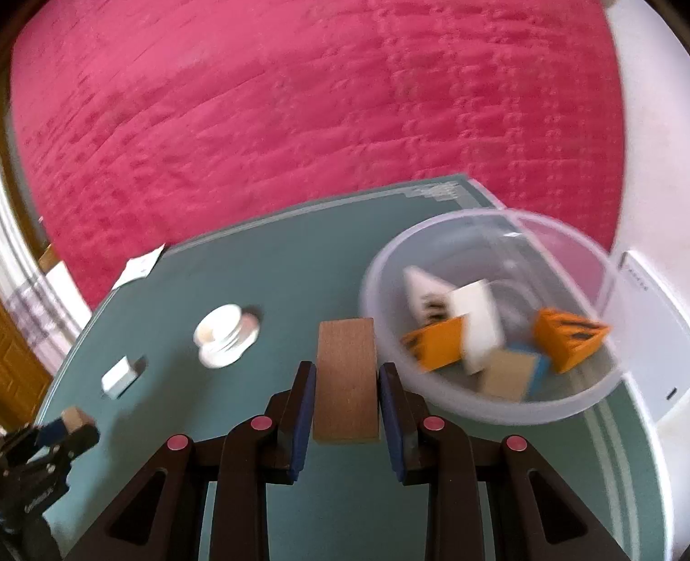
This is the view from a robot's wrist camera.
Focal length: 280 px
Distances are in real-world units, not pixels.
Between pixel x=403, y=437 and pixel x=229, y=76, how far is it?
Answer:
around 0.549 metres
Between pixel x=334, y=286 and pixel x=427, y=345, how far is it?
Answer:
around 0.138 metres
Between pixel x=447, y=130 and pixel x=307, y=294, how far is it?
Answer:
around 0.384 metres
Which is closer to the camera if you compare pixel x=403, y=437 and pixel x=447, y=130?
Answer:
pixel x=403, y=437
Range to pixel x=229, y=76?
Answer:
around 0.365 metres
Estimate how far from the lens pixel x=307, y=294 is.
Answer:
around 0.283 metres
